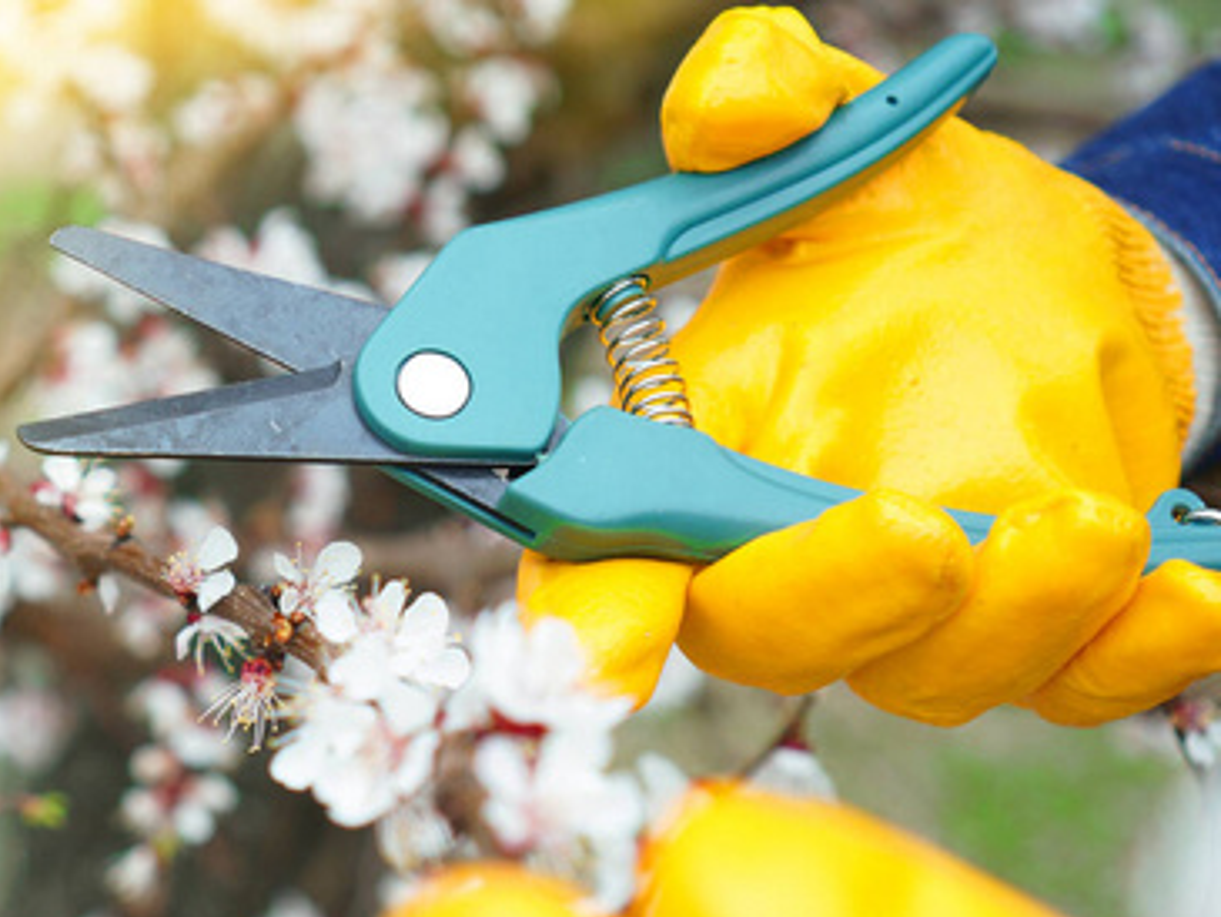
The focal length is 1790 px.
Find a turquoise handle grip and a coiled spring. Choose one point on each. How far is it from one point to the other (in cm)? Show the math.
Turquoise handle grip: pixel (610, 242), depth: about 28.7 cm
Coiled spring: pixel (640, 353), depth: about 28.1 cm
Offset in the image plane: about 1.9 cm
Depth offset = 28.7 - 28.1 = 0.6 cm
Total distance = sqrt(offset in the image plane^2 + depth offset^2) = sqrt(1.9^2 + 0.6^2) = 2.0 cm
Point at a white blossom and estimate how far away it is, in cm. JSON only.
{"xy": [563, 808], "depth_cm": 23.6}
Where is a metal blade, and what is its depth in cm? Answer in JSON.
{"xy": [232, 423], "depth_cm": 27.2}
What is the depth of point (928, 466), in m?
0.278
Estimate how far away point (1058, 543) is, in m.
0.254
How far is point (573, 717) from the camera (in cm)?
23.7
